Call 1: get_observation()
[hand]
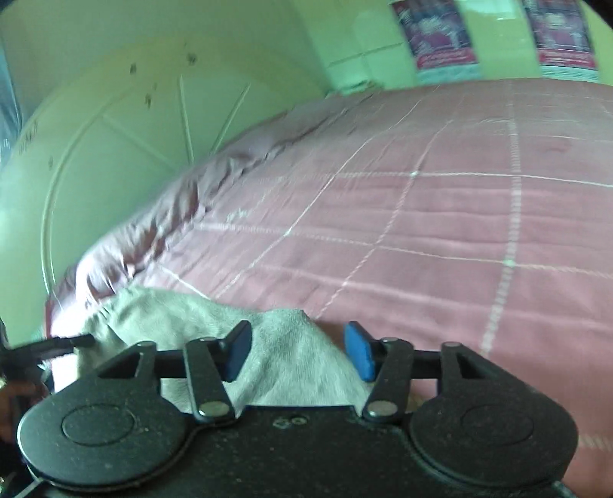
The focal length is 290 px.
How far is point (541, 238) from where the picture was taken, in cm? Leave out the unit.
21.6
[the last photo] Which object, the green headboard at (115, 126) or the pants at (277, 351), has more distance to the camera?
green headboard
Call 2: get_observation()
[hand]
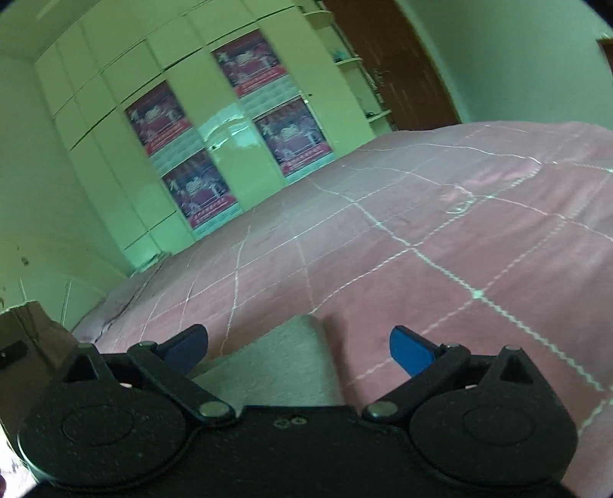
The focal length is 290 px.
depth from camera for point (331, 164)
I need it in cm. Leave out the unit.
133.8
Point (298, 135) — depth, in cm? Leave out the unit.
187.1
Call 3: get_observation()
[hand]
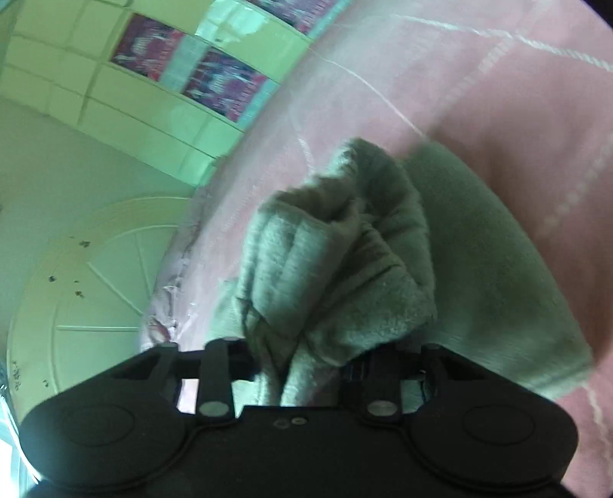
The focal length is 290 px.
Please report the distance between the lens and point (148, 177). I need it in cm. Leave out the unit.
177.1
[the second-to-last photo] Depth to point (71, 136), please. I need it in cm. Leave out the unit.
153.3
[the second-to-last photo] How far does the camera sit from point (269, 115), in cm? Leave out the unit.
179.5
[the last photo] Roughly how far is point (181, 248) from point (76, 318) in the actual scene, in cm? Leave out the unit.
58.4
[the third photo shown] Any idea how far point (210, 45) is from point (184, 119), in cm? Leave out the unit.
55.5
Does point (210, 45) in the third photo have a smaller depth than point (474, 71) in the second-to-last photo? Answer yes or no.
Yes
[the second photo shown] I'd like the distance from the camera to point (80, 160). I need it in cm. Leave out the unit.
162.2
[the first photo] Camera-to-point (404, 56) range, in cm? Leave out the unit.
128.2
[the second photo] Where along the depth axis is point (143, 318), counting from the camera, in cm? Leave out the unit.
75.1
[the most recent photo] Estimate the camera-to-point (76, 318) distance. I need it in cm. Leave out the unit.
93.6
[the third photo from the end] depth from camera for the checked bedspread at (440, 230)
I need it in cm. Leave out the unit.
29.7
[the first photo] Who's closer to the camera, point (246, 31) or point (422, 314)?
point (422, 314)
